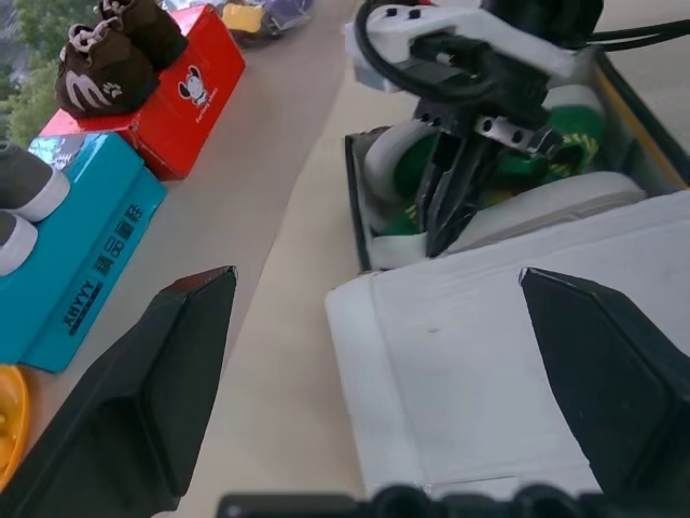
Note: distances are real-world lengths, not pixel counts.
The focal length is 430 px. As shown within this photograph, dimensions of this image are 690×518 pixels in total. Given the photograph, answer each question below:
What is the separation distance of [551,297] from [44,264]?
0.366 metres

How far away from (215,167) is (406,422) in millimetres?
319

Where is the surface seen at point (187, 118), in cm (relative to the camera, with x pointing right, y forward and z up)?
(-15.8, 42.5, 14.3)

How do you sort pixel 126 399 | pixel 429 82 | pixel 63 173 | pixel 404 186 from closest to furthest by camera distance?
pixel 126 399, pixel 429 82, pixel 404 186, pixel 63 173

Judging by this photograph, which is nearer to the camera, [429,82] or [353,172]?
[429,82]

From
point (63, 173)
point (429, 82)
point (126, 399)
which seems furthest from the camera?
point (63, 173)

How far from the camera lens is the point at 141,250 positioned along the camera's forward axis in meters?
0.399

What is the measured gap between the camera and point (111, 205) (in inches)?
14.68

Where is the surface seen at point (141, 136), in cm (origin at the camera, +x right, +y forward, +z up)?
(-18.4, 38.3, 11.2)

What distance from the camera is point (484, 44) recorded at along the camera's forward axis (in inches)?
7.63

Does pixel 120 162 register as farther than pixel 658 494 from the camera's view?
Yes

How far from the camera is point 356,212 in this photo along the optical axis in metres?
0.277

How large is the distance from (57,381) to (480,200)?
1.187 feet

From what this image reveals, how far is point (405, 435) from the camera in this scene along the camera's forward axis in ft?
0.670

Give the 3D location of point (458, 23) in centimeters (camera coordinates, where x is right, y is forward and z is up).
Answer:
(5.1, 19.1, 10.7)

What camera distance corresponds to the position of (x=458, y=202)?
23.1cm

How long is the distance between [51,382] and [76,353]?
0.029 meters

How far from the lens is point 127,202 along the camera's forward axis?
38.8 cm

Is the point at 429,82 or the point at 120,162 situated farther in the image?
the point at 120,162

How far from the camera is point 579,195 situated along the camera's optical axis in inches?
8.55

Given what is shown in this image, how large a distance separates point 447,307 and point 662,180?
12.5 cm

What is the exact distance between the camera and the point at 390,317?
22.6 cm
